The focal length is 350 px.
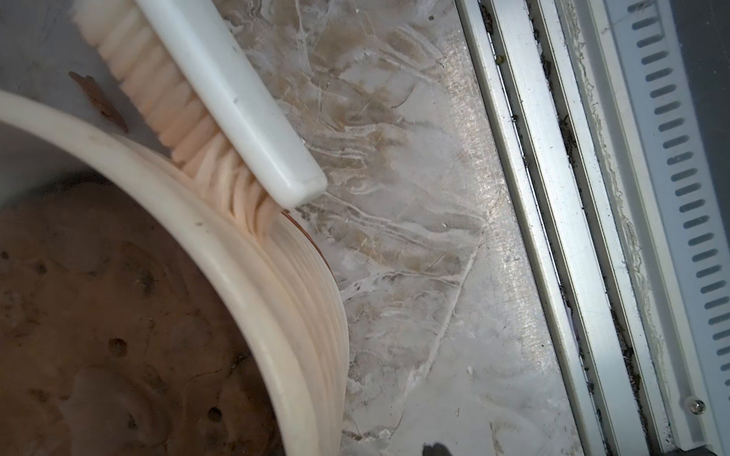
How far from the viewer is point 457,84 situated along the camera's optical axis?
0.26 meters

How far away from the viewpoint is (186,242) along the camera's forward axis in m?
0.07

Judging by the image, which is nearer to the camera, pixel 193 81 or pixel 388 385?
pixel 193 81

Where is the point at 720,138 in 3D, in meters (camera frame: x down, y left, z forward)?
(-0.057, -0.245, 0.250)

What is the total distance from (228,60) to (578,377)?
28.2 cm

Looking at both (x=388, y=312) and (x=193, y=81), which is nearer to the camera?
(x=193, y=81)

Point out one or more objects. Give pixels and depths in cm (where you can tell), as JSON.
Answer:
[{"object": "scrub brush", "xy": [217, 69], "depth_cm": 9.2}, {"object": "flake", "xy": [97, 99]}]

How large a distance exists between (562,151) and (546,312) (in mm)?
108

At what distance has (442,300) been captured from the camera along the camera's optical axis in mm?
251

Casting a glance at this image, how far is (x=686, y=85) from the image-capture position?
252 mm

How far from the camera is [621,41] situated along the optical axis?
10.03 inches

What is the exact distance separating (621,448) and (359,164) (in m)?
0.27

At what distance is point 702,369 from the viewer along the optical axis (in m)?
0.24

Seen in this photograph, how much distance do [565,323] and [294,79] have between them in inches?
10.08

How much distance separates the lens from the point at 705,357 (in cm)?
24.2

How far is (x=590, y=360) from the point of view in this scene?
0.817ft

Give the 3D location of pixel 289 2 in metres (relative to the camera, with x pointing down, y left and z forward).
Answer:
(-0.147, 0.053, 0.263)

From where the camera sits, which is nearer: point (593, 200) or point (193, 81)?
point (193, 81)
